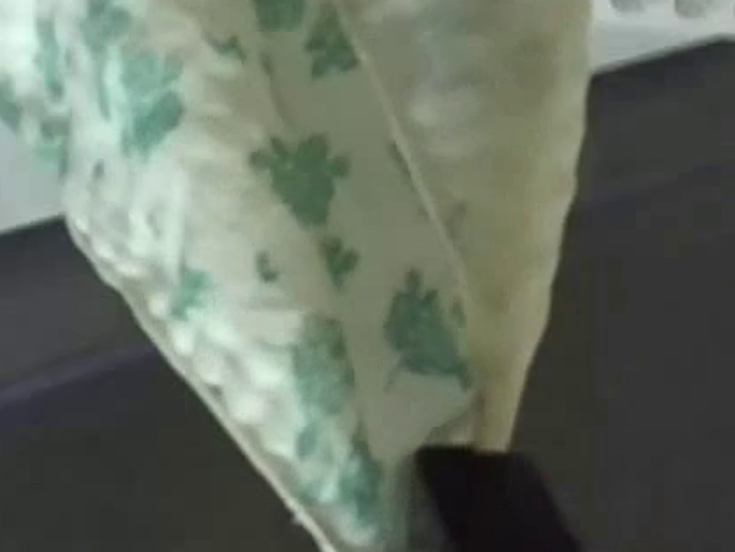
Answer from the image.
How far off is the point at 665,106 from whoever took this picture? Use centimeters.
82.0

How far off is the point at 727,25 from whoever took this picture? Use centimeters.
74.3

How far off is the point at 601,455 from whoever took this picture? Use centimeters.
66.2

